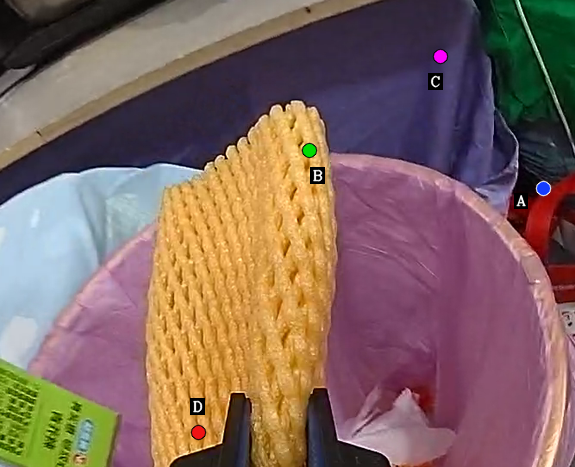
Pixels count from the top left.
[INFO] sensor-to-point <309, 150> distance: 0.135 m
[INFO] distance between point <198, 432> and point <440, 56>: 0.513 m
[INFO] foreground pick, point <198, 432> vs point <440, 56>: point <198, 432>
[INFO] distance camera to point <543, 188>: 0.653 m
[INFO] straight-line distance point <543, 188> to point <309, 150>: 0.618 m
